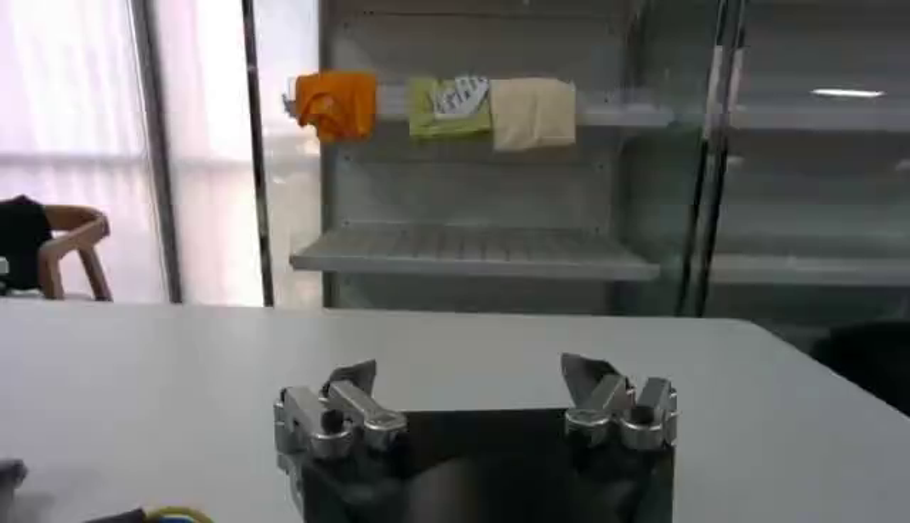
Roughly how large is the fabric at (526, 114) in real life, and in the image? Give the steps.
Real size: about 18.6 cm
Opposite edges: (492, 114), (575, 114)
Size in pixels = 575 - 492 = 83 px
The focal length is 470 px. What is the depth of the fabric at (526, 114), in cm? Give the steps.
Depth = focal length * real size / size in pixels = 470 * 18.6 / 83 = 105.3 cm
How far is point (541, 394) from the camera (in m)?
0.420
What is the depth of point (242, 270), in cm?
180.0
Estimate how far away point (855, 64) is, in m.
1.296
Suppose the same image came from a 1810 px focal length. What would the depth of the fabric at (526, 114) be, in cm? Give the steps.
Depth = focal length * real size / size in pixels = 1810 * 18.6 / 83 = 405.6 cm
